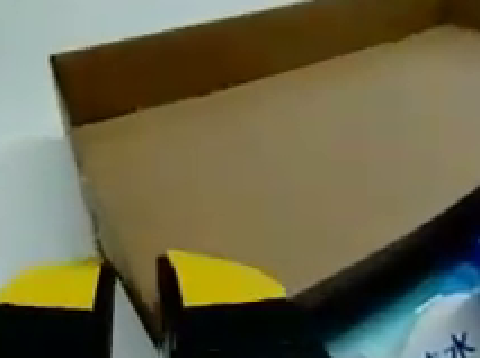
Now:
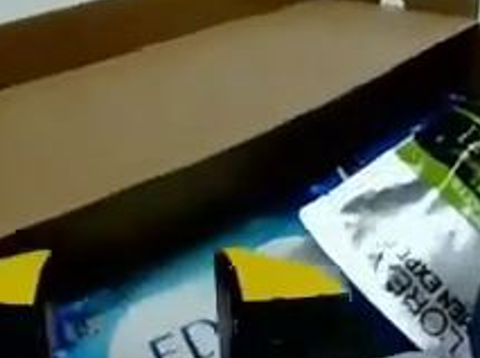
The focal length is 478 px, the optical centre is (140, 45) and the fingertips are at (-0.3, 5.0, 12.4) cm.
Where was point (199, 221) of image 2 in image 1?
[384, 280]
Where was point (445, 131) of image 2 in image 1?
out of view
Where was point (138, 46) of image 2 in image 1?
[275, 71]
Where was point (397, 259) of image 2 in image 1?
out of view
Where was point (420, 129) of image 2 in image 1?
out of view
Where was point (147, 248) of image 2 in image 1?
[330, 308]
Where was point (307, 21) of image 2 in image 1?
[436, 51]
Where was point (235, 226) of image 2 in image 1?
[417, 284]
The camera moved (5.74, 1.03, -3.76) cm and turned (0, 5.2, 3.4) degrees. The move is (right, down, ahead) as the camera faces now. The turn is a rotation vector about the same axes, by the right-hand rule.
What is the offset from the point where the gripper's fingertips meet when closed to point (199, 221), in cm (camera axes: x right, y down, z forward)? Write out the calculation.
In image 1: (384, 280)
Lens distortion: too large to triangulate
Estimated depth ≈ 19.7 cm
Right of the camera ≈ 2.6 cm
Down from the camera ≈ 7.7 cm
From the fingertips = (right, down, depth) - fingertips = (2.6, 7.7, 19.7) - (-0.3, 5.0, 12.4) = (2.9, 2.7, 7.3) cm
Would the fingertips close on that exact spot? no
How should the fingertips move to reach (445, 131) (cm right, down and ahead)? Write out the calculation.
In image 1: out of view, so can't triangulate
Estimated depth ≈ 21.1 cm
Right of the camera ≈ 16.0 cm
Down from the camera ≈ 4.5 cm
From the fingertips = (right, down, depth) - fingertips = (16.0, 4.5, 21.1) - (-0.3, 5.0, 12.4) = (16.3, -0.5, 8.7) cm
Would the fingertips close on that exact spot? no
